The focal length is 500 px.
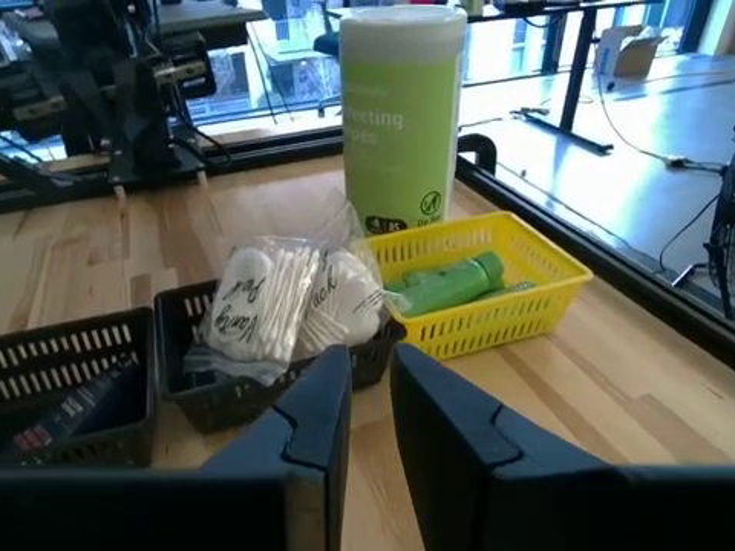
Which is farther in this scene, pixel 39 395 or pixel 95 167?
pixel 95 167

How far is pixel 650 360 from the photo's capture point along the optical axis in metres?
0.378

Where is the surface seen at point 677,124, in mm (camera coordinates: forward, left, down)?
(3326, -1973, -965)

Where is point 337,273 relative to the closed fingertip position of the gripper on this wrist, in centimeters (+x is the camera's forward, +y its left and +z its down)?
(21.4, 2.2, -2.0)

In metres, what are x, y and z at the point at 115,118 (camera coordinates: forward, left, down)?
(0.413, 0.218, -0.136)

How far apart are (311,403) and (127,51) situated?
469mm

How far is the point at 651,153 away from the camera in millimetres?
2950

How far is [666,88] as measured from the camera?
4047 millimetres

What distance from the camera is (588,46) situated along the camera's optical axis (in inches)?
116.43

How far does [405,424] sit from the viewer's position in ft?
0.305

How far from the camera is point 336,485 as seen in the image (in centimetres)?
7.0

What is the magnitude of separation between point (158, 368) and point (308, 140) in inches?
20.90

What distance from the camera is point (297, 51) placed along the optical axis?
3358 millimetres

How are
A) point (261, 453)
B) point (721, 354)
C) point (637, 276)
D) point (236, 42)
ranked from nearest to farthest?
point (261, 453), point (721, 354), point (637, 276), point (236, 42)

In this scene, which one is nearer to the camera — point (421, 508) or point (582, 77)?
point (421, 508)

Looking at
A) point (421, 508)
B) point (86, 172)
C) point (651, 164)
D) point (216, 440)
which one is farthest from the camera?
point (651, 164)

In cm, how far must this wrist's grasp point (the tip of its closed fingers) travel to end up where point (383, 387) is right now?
25.3

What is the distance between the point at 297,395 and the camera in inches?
3.06

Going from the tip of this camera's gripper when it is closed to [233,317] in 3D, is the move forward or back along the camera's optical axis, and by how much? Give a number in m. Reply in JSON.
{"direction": "forward", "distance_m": 0.215}

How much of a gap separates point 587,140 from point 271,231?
3038mm

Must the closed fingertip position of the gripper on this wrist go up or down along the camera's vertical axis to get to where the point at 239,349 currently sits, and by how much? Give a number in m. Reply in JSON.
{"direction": "down", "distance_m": 0.028}

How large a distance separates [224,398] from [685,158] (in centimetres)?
323.3

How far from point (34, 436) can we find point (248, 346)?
0.148 meters

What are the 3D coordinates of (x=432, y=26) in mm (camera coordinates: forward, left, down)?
(379, -48, -188)

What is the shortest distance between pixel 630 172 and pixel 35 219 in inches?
113.79

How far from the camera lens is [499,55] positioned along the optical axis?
3.898m
